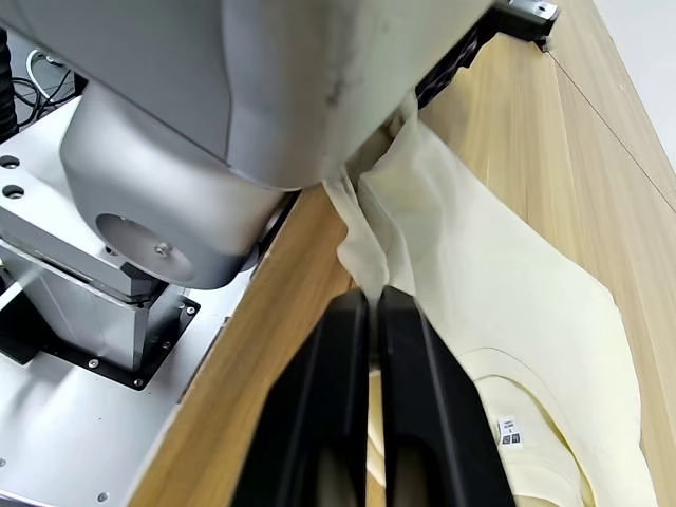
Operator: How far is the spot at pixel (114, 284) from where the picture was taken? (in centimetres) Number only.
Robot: 23.0
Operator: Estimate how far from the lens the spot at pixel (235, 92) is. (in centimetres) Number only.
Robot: 6.7
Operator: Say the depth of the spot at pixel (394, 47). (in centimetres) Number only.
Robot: 6.9
